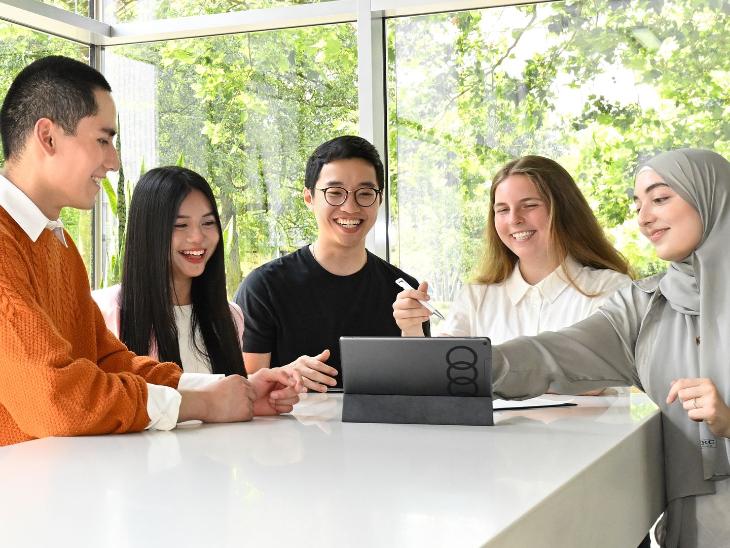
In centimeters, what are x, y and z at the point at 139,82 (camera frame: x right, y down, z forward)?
(-110, -93, 399)

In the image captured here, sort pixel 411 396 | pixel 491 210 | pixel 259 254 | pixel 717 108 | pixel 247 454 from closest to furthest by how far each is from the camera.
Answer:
pixel 247 454 → pixel 411 396 → pixel 491 210 → pixel 717 108 → pixel 259 254

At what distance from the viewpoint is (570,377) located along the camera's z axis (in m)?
1.65

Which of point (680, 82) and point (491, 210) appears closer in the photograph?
point (491, 210)

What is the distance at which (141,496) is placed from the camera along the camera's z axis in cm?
82

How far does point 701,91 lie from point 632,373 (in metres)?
1.94

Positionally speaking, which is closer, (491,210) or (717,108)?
(491,210)

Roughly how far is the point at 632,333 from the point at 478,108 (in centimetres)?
201

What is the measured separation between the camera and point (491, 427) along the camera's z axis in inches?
51.6

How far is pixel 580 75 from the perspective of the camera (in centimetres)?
341

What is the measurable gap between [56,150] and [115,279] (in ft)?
8.24

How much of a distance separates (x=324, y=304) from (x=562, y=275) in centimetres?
72

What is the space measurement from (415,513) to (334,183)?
1.83 metres

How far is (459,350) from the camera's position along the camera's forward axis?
1329mm

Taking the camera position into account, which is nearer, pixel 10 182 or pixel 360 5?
pixel 10 182

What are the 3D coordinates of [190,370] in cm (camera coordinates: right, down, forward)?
(-47, 26, 219)

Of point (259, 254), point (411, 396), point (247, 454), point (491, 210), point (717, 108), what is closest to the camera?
point (247, 454)

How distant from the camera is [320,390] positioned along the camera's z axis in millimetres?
1612

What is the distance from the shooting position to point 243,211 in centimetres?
383

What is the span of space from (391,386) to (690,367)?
0.62 m

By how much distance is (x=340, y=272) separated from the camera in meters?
2.56

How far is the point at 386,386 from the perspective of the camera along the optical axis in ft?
4.55

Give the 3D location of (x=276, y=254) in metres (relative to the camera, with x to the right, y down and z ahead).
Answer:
(-0.41, -0.09, 3.78)
